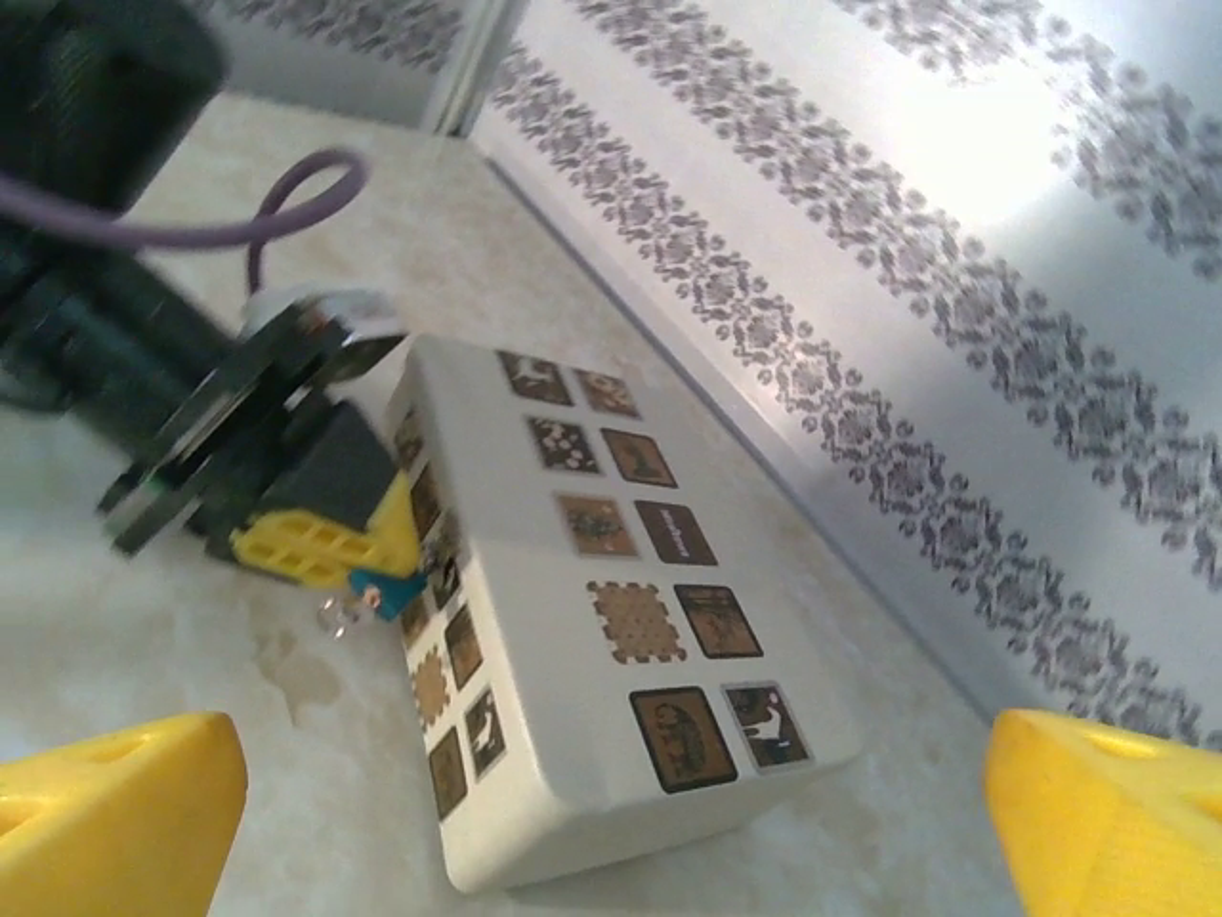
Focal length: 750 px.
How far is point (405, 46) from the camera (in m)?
0.778
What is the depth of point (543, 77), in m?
0.789
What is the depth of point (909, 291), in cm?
59.2
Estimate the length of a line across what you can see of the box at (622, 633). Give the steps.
Physical size ≈ 24.8 cm
Edge pixels: (574, 369), (662, 846)
Apparent size = √((662 - 574)² + (846 - 369)²) = 485 px
